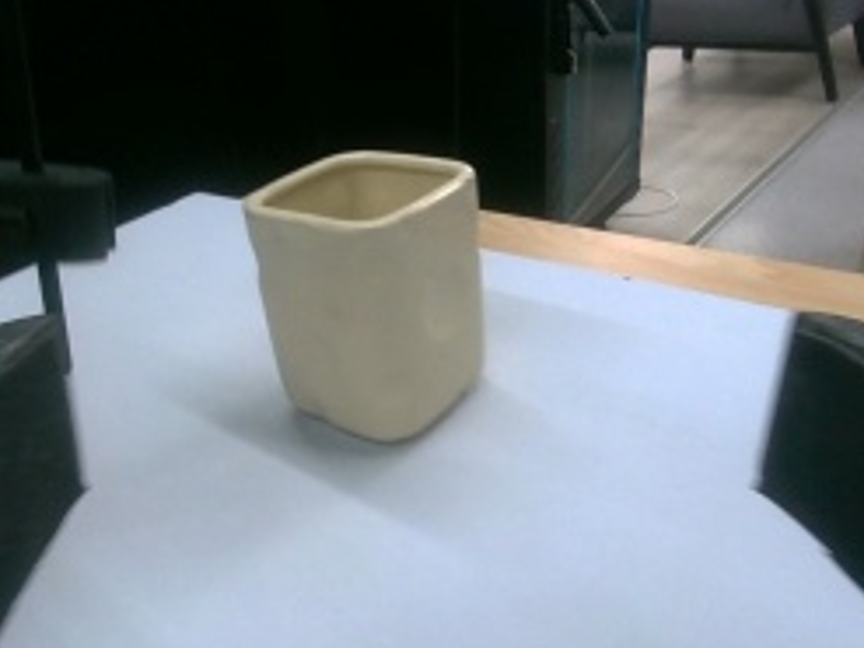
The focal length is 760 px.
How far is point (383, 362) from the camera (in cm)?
31.4
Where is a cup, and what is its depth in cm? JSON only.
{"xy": [411, 211], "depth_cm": 29.0}
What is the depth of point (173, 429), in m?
0.378
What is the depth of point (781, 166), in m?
2.339
